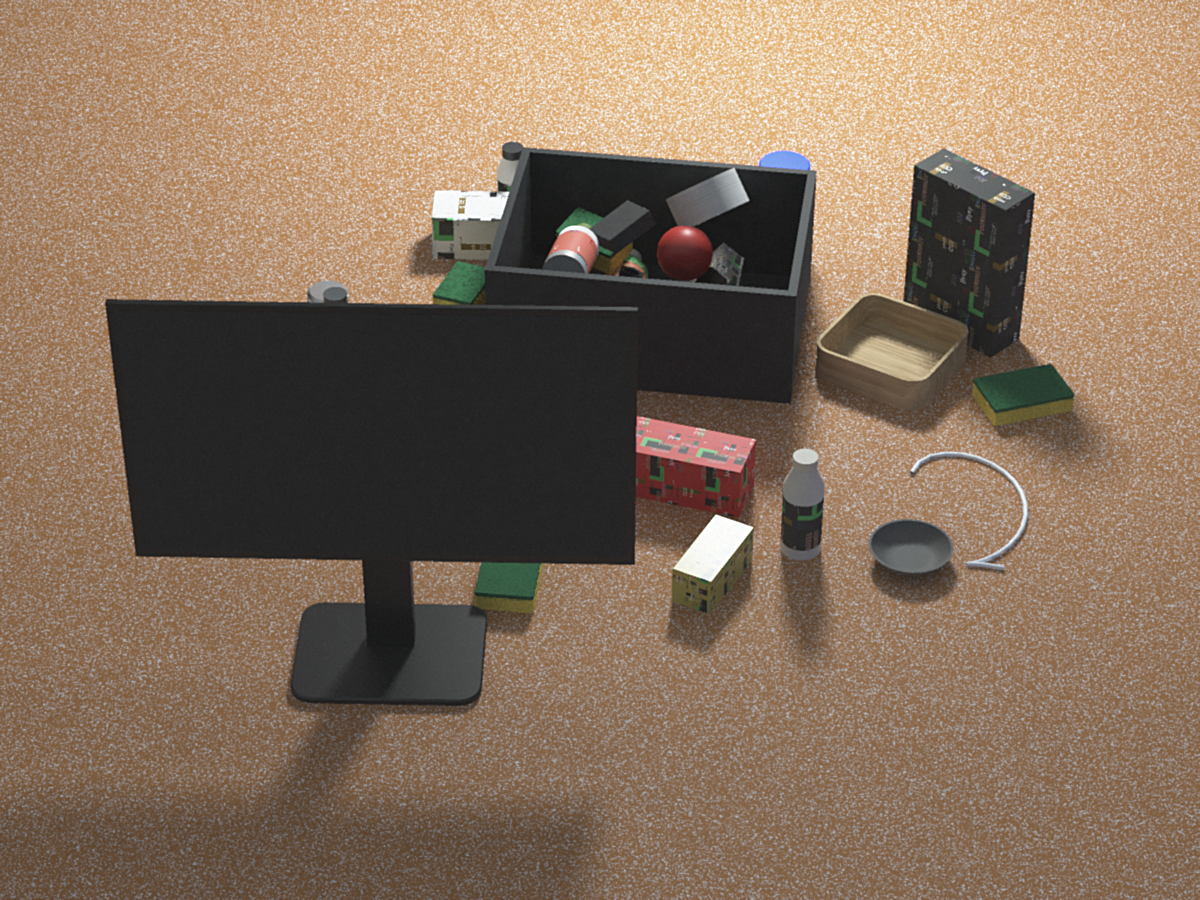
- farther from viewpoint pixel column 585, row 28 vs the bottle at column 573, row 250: pixel column 585, row 28
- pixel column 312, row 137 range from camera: 4.3 m
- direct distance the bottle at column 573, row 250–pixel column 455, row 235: 0.3 m
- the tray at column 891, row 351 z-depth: 3.9 m
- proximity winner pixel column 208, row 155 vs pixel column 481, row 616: pixel column 481, row 616
